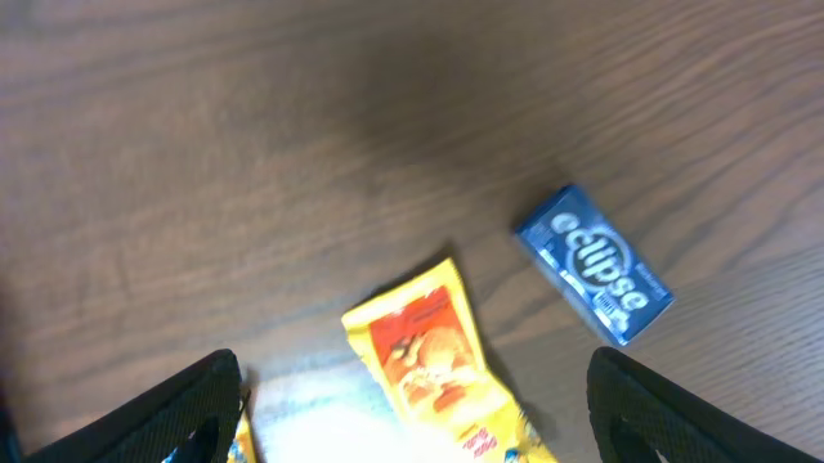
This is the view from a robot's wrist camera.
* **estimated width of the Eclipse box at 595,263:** 4.0 centimeters
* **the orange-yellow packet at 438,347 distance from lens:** 20.0 centimeters
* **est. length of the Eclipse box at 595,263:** 7.8 centimeters
